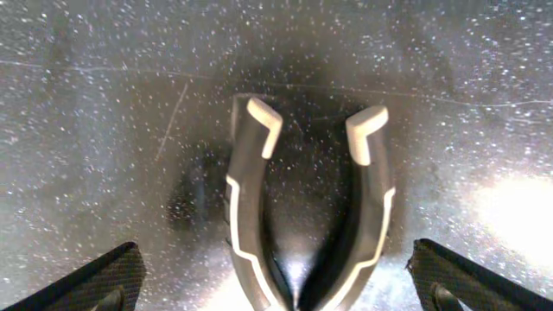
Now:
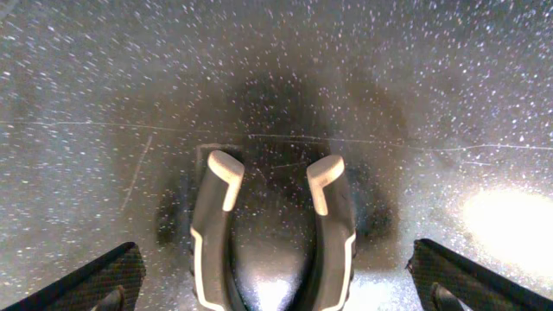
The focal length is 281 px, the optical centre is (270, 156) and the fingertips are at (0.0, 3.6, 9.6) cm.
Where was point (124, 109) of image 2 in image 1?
[161, 55]
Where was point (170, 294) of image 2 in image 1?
[201, 247]
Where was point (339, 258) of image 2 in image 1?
[377, 211]
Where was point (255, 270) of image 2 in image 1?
[286, 225]
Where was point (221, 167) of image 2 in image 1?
[262, 112]
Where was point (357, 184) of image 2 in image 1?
[396, 140]
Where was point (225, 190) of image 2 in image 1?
[265, 136]
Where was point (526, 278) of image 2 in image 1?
out of view
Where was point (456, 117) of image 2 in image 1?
[508, 69]
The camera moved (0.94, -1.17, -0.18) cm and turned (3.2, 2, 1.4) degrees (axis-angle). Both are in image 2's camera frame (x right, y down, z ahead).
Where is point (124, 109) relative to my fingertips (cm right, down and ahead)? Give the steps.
In image 1: (161, 55)
Lens distortion: small
Without the rotation = (161, 55) rotated by (-3.2, -2, -1.4) degrees = (149, 74)
Parallax in y = 74 - 109 = -35 px
Pixels from centre = 74 - 156 = -82 px
Depth = (focal length * move down - pixels from centre * move ahead) / parallax = (281 * (-1.17) - (-82) * (-0.18)) / (-35) = (-328.77 - 14.76) / (-35) = -343.53 / (-35) = 9.8 cm
Right of the camera = (x - centre x) * depth / focal length = (124 - 270) * 9.8 / 281 = -5.1 cm
Down from the camera = (y - centre y) * depth / focal length = (109 - 156) * 9.8 / 281 = -1.6 cm
Offset = (right, down, depth) - fingertips = (-5.1, -1.6, 9.8) - (0.0, 3.6, 9.6) = (-5.1, -5.2, 0.2) cm
Between the fingers? no
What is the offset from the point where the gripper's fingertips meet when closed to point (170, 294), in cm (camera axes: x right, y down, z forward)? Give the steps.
In image 1: (201, 247)
Lens distortion: small
Without the rotation = (201, 247) rotated by (-3.2, -2, -1.4) degrees = (192, 267)
Parallax in y = 267 - 294 = -27 px
Pixels from centre = 267 - 156 = 111 px
Depth = (focal length * move down - pixels from centre * move ahead) / parallax = (281 * (-1.17) - 111 * (-0.18)) / (-27) = (-328.77 - (-19.98)) / (-27) = -308.79 / (-27) = 11.4 cm
Right of the camera = (x - centre x) * depth / focal length = (170 - 270) * 11.4 / 281 = -4.1 cm
Down from the camera = (y - centre y) * depth / focal length = (294 - 156) * 11.4 / 281 = 5.6 cm
Offset = (right, down, depth) - fingertips = (-4.1, 5.6, 11.4) - (0.0, 3.6, 9.6) = (-4.1, 2.0, 1.8) cm
Between the fingers? no
